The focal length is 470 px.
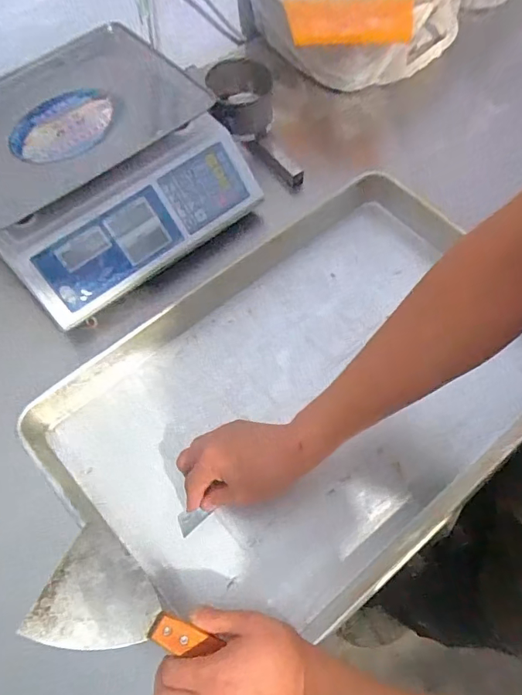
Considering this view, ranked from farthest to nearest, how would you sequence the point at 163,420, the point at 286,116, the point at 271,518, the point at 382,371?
the point at 286,116 > the point at 163,420 > the point at 271,518 > the point at 382,371

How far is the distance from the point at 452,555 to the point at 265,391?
1.136 ft

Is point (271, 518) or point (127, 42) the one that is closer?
point (271, 518)

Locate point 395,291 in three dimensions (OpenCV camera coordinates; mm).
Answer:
(185, -69, 658)

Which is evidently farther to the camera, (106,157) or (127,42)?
(127,42)

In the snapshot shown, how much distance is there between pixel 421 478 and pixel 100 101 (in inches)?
25.26

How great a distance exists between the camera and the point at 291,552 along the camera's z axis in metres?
0.488

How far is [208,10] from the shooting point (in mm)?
905

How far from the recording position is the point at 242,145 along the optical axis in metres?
0.766

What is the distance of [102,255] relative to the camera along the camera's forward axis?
629 millimetres

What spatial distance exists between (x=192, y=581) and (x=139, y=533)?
8.1 cm

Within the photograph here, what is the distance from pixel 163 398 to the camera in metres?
0.582

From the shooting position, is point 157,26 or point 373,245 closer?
point 373,245

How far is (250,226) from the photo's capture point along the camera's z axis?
2.332ft

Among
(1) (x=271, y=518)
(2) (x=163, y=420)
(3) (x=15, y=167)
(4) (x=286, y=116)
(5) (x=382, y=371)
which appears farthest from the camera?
(4) (x=286, y=116)

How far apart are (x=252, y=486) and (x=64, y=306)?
1.114 ft

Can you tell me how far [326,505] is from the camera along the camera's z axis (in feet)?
1.684

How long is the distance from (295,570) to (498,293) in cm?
33.7

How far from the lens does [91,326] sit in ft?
2.103

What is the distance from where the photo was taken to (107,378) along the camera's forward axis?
58.5 cm

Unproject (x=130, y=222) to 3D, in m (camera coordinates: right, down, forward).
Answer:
(-0.166, -0.150, 0.642)

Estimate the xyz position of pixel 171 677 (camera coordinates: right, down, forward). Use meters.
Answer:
(-0.077, 0.283, 0.360)

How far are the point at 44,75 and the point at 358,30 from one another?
0.453 meters
